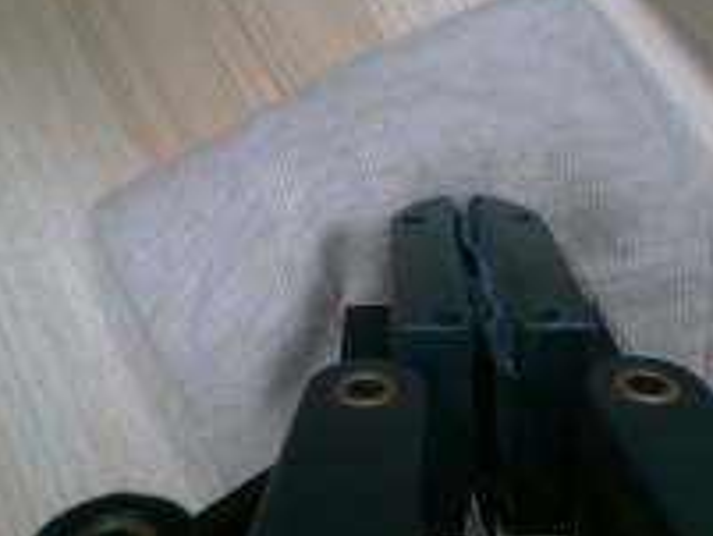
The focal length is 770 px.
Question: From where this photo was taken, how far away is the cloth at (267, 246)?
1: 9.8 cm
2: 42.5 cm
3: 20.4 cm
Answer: 1: 9.8 cm

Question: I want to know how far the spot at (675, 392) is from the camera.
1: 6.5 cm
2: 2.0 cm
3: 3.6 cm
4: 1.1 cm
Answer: 1: 6.5 cm

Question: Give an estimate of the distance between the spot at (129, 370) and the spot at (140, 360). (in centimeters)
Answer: 0.2 cm.

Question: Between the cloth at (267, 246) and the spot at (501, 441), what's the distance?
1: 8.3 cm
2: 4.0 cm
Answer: 2: 4.0 cm

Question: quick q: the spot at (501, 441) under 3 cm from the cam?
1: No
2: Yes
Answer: 1: No

